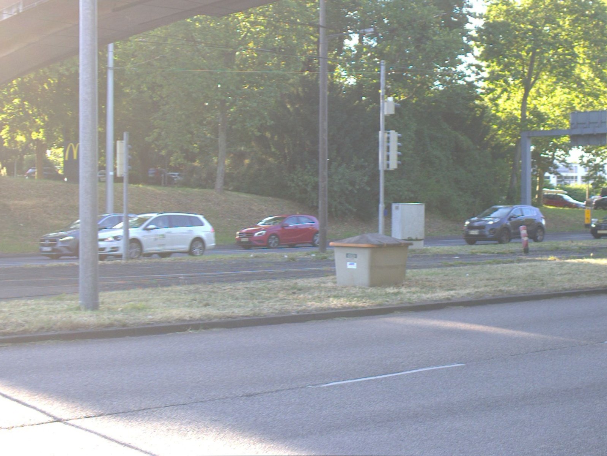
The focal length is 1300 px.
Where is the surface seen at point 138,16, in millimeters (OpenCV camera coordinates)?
(-4001, -5092, 31491)

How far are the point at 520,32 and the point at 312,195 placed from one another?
58.9ft

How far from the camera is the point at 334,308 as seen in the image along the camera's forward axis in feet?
57.9

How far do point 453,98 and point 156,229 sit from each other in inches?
1316

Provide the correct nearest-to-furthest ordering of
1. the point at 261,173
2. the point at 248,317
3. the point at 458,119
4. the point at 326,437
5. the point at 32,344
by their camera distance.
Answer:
the point at 326,437
the point at 32,344
the point at 248,317
the point at 261,173
the point at 458,119

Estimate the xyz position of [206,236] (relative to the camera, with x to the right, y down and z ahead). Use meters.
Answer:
(-3.10, 0.28, 41.53)

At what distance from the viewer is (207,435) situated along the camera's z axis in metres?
8.84

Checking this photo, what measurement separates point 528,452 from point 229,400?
2880mm

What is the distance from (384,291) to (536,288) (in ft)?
8.66

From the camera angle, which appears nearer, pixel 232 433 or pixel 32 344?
pixel 232 433

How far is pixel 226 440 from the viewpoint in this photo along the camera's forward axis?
8794mm

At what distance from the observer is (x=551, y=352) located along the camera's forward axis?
14178 millimetres

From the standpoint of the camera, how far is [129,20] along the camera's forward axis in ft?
106

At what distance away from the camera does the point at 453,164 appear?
76303 mm

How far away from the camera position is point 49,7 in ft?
104

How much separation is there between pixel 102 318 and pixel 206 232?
86.7ft

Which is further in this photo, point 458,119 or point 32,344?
point 458,119

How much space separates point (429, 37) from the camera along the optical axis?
73.3 meters

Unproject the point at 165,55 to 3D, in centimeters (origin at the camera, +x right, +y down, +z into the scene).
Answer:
(-679, -845, 6410)

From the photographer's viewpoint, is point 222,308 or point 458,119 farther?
point 458,119

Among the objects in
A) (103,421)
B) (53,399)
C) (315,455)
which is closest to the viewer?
(315,455)

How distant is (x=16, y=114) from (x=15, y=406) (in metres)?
68.8

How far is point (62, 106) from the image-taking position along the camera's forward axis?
7650 centimetres
